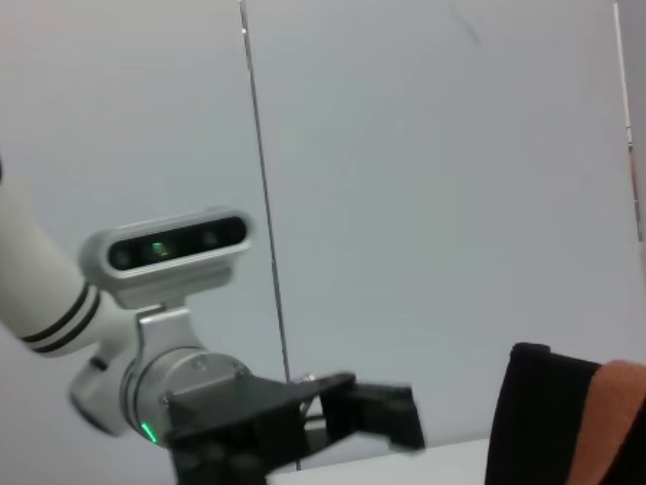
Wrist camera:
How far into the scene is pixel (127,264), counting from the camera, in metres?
0.513 metres
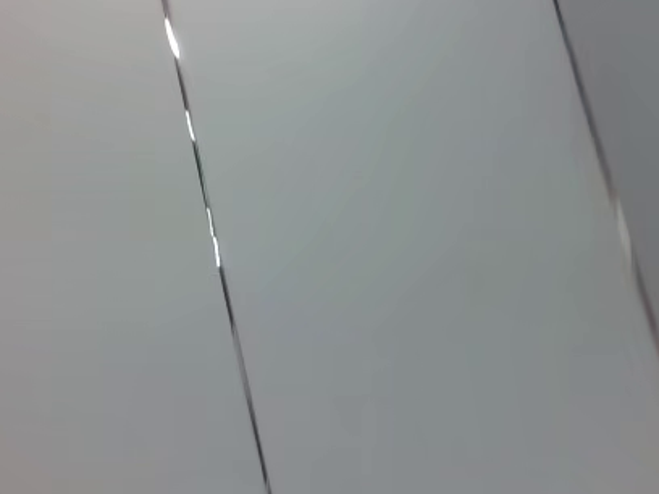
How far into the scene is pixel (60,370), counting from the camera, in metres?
0.872 metres
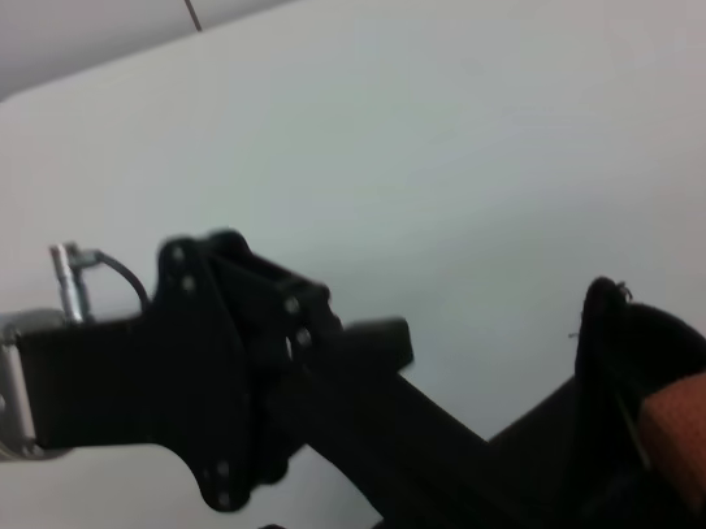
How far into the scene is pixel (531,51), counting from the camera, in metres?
0.587 metres
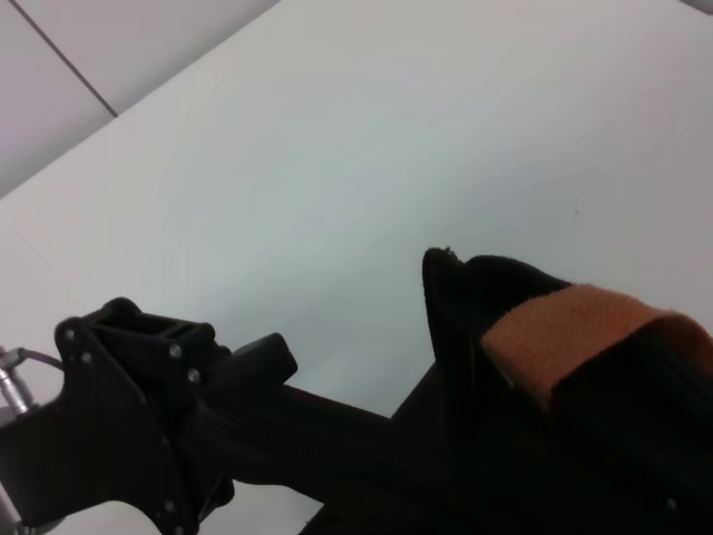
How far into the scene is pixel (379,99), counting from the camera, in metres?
0.553 metres
